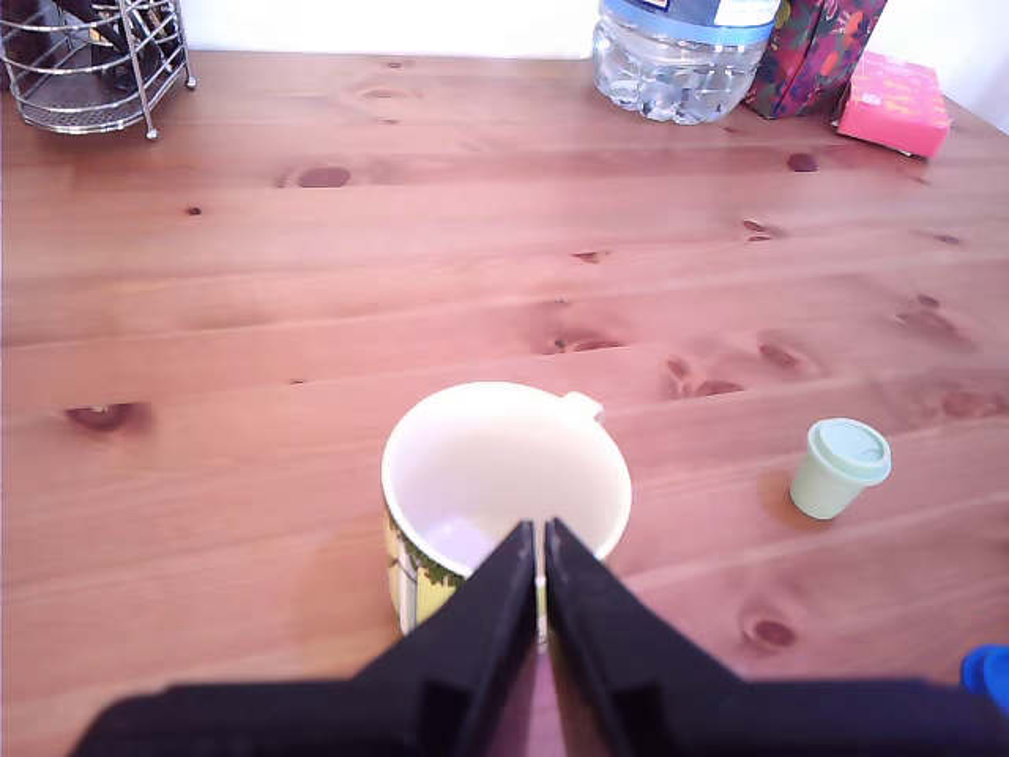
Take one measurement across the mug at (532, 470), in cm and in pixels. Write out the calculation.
Real size ≈ 8.4 cm
Endpoints: (386, 526), (612, 441)
Size in the image = √((612 - 386)² + (526 - 441)²) = 241 px
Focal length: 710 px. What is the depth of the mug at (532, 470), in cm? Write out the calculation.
Distance from the camera = focal length × real size / size in the image = 710 × 8.4 / 241 = 24.7 cm
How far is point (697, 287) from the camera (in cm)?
46.8
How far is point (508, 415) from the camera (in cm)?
26.3
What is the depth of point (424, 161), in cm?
53.5
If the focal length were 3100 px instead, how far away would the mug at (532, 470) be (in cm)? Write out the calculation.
Distance from the camera = focal length × real size / size in the image = 3100 × 8.4 / 241 = 108.0 cm
